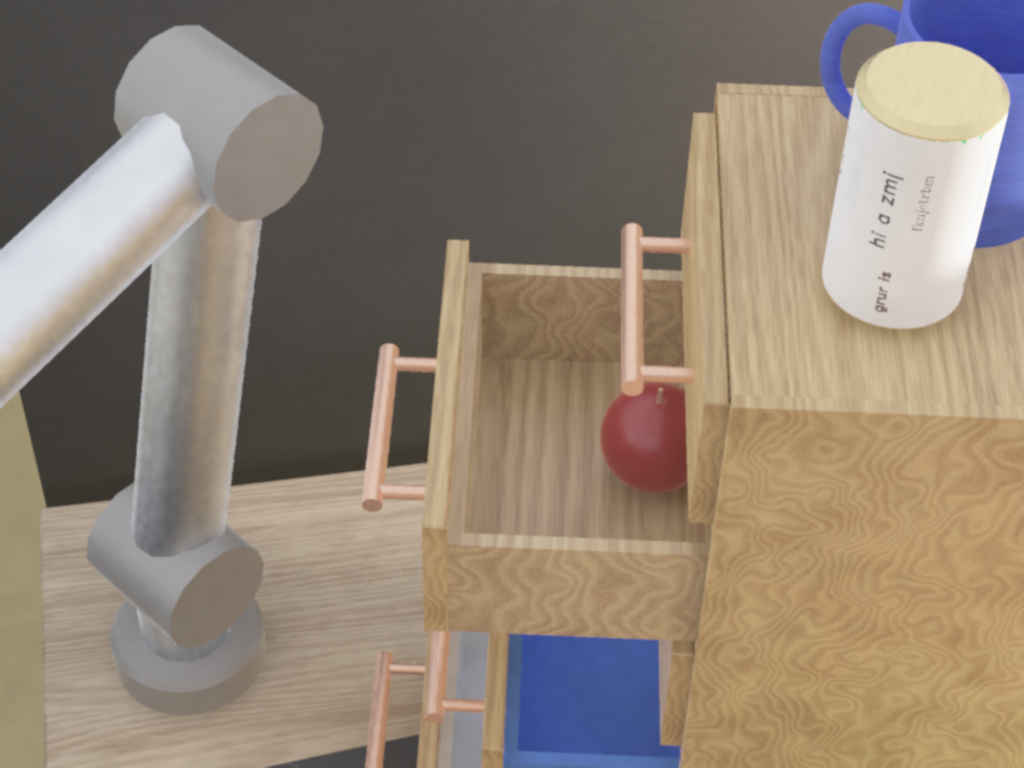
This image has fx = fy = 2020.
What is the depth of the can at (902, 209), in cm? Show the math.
True span: about 13.2 cm
Edge pixels: (874, 325), (944, 44)
Span in the image = sqrt((944 - 874)^2 + (325 - 44)^2) = 290 px
Depth = focal length * true span / span in the image = 2020 * 13.2 / 290 = 91.9 cm
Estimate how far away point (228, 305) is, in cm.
117.8
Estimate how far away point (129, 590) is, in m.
1.310
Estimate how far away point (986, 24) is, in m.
0.987
